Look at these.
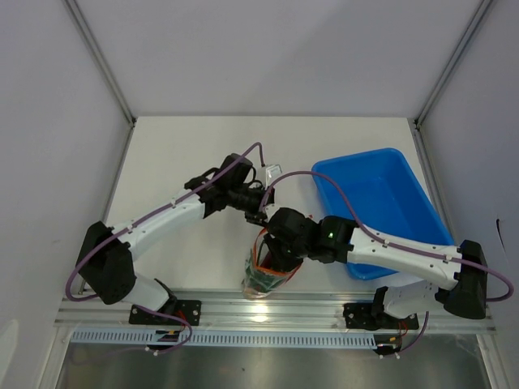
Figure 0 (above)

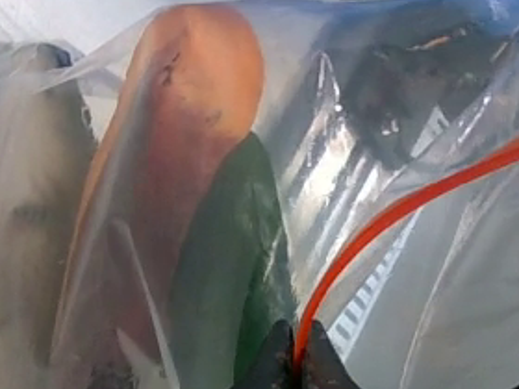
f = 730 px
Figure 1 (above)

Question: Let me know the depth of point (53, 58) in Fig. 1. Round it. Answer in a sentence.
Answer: The distance between the camera and point (53, 58) in Fig. 1 comes out to 0.29 metres.

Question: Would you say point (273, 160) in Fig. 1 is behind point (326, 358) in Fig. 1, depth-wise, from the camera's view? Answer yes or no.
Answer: yes

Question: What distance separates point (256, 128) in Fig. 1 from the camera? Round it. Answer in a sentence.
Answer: The depth of point (256, 128) in Fig. 1 is 0.16 metres.

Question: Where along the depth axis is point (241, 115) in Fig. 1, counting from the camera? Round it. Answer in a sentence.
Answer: The distance between the lens and point (241, 115) in Fig. 1 is 0.16 metres.

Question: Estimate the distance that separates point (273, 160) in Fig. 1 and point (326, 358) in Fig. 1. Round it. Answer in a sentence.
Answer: The actual distance between point (273, 160) in Fig. 1 and point (326, 358) in Fig. 1 is close to 0.05 metres.

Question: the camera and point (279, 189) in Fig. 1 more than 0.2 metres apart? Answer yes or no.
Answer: no

